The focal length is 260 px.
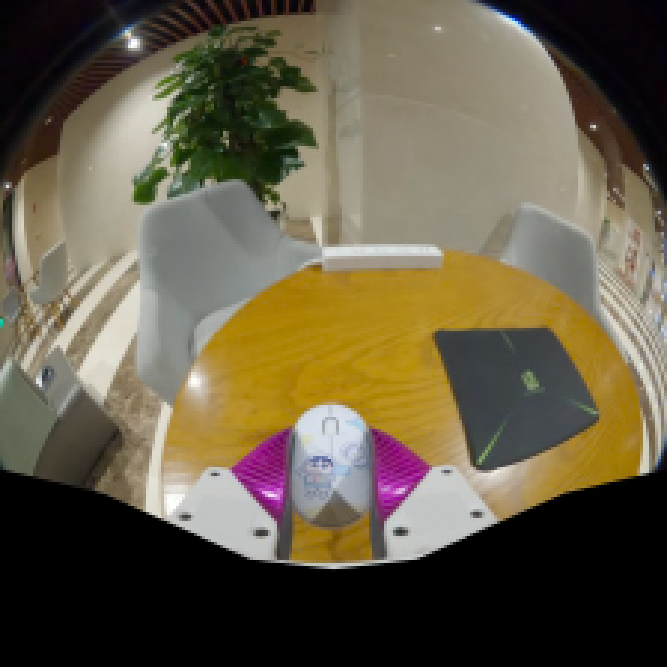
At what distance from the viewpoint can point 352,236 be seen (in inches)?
41.65

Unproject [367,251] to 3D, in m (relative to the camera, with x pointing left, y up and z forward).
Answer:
(-0.063, 0.151, 0.468)

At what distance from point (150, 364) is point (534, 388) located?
2.329 feet

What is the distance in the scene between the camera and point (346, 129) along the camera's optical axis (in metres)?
0.826

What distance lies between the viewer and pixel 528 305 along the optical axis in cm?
39.2

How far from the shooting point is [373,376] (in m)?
0.286

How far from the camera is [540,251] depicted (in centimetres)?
80.3

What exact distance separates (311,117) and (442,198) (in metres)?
2.545

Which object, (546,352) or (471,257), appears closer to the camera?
(546,352)

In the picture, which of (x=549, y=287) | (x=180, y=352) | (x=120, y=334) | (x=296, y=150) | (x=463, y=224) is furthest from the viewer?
(x=120, y=334)

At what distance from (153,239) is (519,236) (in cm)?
140.6

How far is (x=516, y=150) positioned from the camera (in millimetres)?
686

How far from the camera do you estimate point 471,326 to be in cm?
34.8

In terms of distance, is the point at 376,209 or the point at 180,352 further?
the point at 376,209

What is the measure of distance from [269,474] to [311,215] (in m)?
3.443

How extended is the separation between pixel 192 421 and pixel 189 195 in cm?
88.3

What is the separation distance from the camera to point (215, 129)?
0.852 m

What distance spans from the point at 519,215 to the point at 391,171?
586 mm

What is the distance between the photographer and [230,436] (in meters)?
0.228

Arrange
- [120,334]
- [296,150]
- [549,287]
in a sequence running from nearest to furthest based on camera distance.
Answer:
[549,287], [296,150], [120,334]

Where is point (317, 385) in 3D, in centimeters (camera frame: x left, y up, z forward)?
(1.8, -5.7, 27.8)

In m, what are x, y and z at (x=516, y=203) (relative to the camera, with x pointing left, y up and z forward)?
(-0.855, 0.602, 0.873)

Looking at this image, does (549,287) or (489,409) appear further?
(549,287)
